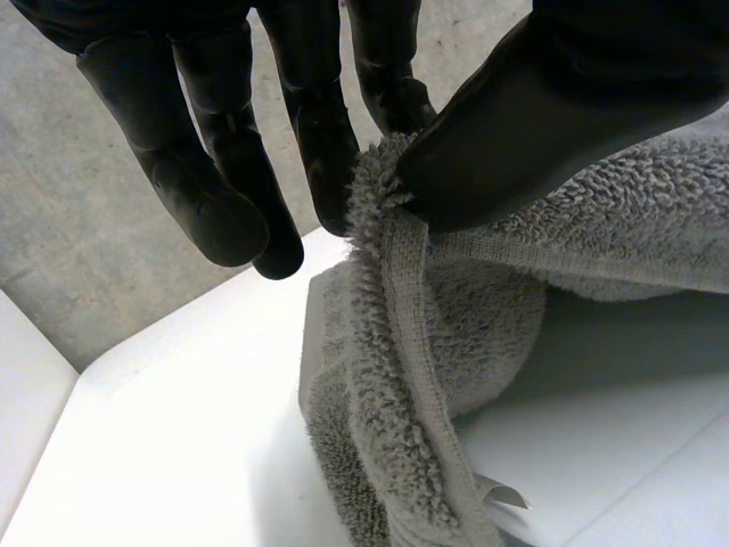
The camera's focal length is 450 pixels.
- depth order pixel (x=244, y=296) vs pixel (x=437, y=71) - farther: pixel (x=437, y=71)
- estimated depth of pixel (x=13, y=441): 401 millimetres
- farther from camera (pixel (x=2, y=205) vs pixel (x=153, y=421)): pixel (x=2, y=205)
